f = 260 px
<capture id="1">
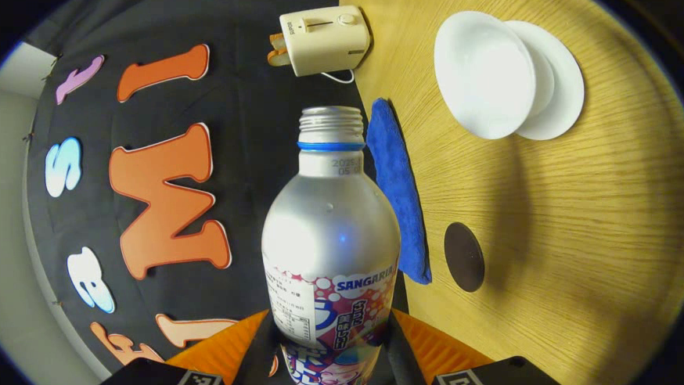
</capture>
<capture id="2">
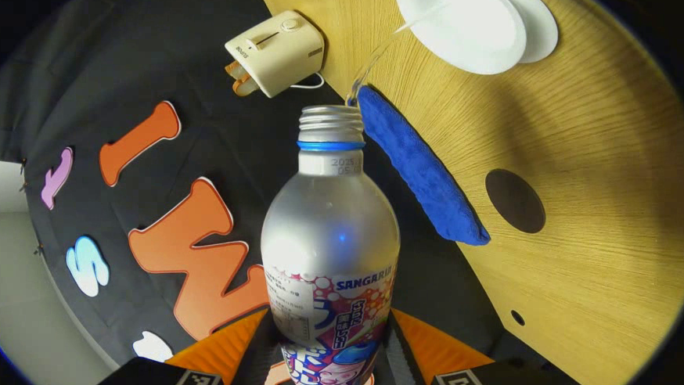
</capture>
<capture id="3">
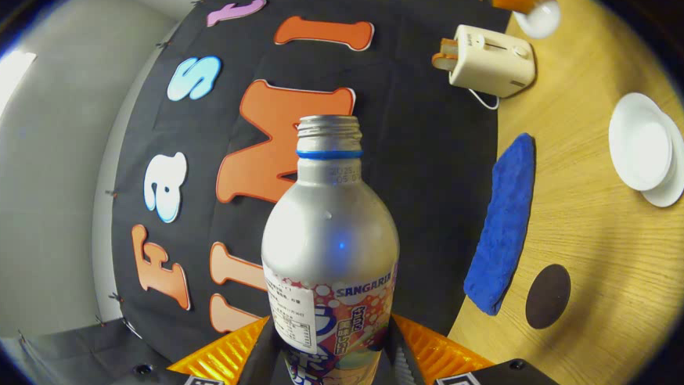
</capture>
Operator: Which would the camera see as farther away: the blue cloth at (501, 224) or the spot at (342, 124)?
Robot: The blue cloth at (501, 224)
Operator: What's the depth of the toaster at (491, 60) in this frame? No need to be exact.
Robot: About 13 inches
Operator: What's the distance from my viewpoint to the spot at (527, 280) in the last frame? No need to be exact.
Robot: About 11 inches
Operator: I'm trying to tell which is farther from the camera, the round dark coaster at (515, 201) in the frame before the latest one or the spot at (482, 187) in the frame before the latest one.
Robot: The spot at (482, 187) in the frame before the latest one
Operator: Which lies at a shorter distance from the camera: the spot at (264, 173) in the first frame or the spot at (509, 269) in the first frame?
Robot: The spot at (509, 269) in the first frame
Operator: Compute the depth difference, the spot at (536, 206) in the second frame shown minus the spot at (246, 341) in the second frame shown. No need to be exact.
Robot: About 4 inches
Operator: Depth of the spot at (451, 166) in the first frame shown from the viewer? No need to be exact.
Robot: About 10 inches
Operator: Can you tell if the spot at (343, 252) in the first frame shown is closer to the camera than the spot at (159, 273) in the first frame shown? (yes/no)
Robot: Yes
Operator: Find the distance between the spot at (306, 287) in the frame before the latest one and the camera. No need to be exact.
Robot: About 3 inches
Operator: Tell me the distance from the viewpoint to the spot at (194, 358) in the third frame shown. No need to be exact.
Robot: About 3 inches
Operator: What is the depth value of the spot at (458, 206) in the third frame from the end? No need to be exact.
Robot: About 10 inches
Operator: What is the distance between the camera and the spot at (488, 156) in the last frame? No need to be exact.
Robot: About 20 inches
